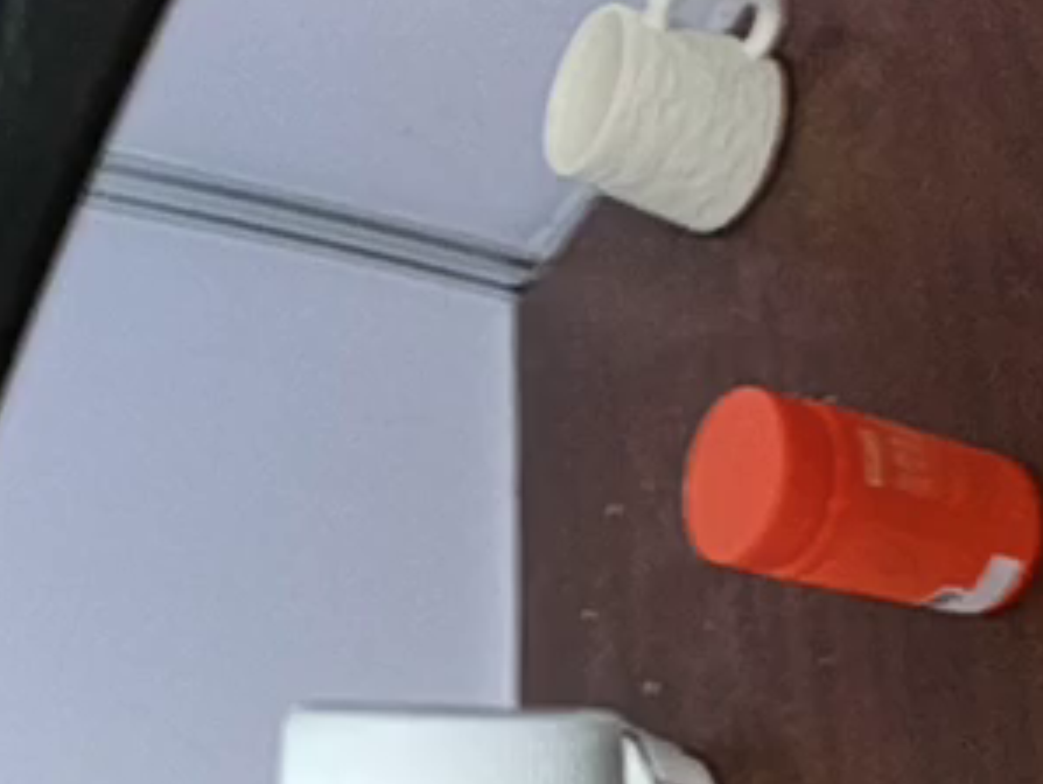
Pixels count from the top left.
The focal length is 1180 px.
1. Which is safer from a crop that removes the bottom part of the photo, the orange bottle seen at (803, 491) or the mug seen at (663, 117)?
The mug
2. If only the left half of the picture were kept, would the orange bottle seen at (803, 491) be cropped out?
Yes
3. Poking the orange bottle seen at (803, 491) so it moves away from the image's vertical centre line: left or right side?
Left
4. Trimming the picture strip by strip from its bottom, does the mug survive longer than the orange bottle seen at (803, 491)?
Yes
